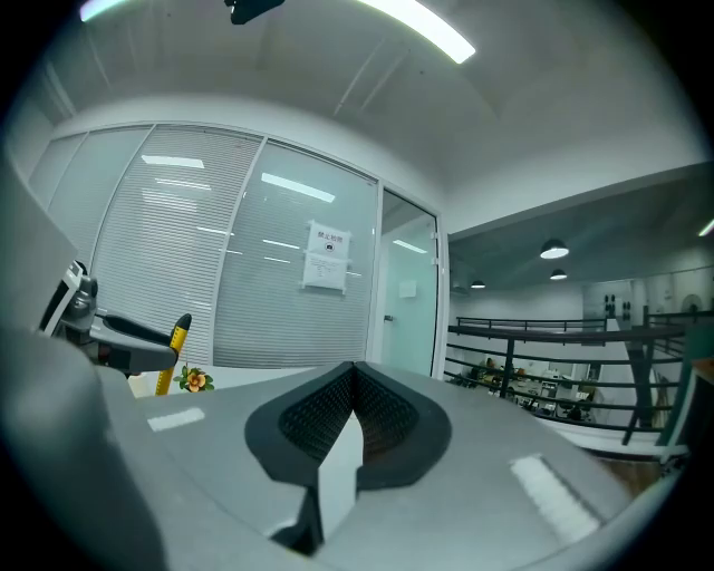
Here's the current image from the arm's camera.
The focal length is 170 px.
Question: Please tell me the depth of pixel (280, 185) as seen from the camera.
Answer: 106.8cm.

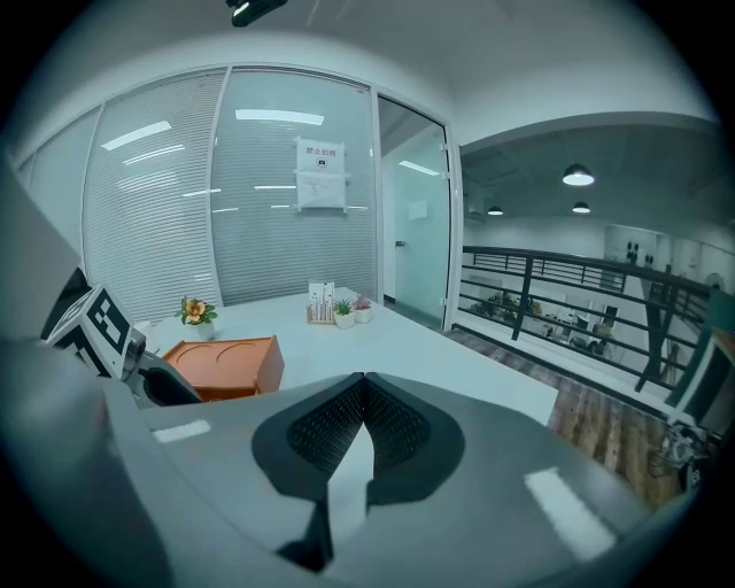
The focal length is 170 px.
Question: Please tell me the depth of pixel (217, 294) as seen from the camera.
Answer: 82.8cm.

